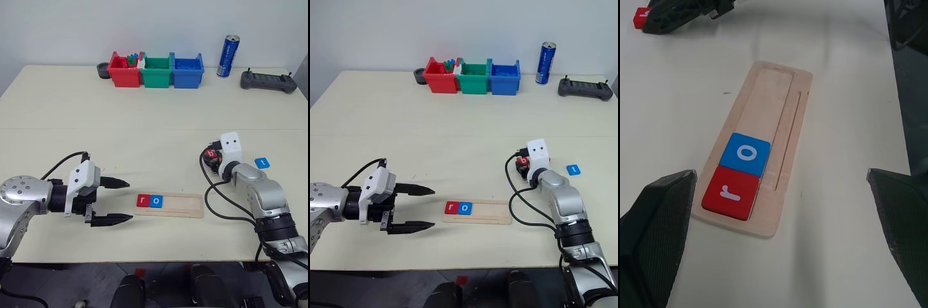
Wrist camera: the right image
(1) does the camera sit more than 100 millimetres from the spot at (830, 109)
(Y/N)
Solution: Y
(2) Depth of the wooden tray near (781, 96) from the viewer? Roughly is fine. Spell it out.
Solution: two hundred six millimetres
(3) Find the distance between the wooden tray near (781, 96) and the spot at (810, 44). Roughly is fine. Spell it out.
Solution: ninety-seven millimetres
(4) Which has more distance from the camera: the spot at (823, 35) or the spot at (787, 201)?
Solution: the spot at (823, 35)
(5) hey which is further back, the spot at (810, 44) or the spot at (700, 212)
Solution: the spot at (810, 44)
